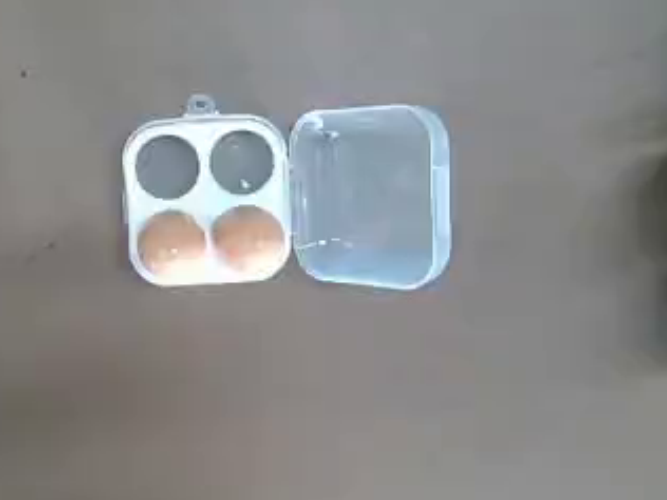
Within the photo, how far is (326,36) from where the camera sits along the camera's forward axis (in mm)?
537

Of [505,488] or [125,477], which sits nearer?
[125,477]

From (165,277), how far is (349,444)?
0.184 metres

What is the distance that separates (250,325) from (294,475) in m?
0.113

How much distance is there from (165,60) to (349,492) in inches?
12.70

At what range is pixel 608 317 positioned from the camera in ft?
1.948

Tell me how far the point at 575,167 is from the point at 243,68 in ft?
0.754

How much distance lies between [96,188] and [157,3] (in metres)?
0.125

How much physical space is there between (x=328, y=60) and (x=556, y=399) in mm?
283

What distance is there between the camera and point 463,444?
58.9 cm

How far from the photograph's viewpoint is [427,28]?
0.547 metres

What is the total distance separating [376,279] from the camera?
0.478 meters

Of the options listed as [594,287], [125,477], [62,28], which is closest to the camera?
[62,28]

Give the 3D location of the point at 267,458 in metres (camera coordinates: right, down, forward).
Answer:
(-0.047, 0.146, 0.566)

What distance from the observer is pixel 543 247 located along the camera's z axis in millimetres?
580

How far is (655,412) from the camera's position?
60.9cm

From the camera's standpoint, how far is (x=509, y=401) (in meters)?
0.591

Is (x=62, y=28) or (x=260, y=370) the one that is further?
(x=260, y=370)

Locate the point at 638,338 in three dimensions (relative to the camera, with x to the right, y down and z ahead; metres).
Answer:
(0.208, 0.062, 0.600)

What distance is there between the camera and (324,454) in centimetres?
57.3

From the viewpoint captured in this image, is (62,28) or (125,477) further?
(125,477)

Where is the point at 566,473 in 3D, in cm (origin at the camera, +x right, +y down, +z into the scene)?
(16.3, 16.0, 60.5)

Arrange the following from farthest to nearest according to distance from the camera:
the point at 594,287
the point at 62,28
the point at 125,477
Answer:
the point at 594,287 → the point at 125,477 → the point at 62,28
